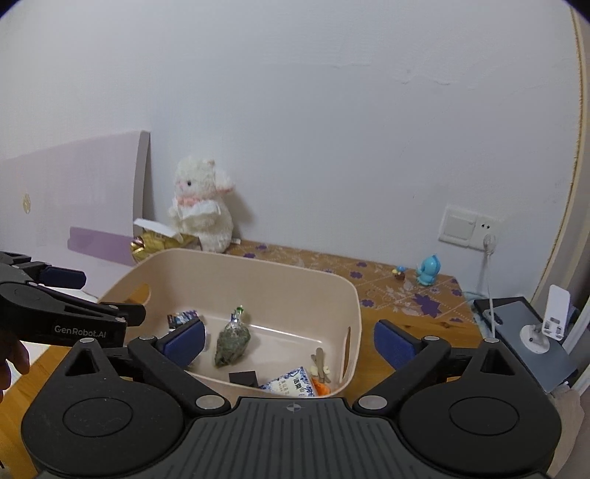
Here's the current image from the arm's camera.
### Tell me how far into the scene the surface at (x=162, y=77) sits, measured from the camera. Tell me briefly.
52.9cm or so.

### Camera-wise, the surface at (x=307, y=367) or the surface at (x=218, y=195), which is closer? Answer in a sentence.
The nearer one is the surface at (x=307, y=367).

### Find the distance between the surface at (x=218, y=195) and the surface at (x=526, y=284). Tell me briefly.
Around 83.8cm.

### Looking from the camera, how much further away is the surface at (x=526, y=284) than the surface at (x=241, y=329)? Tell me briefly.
Roughly 20.6cm.

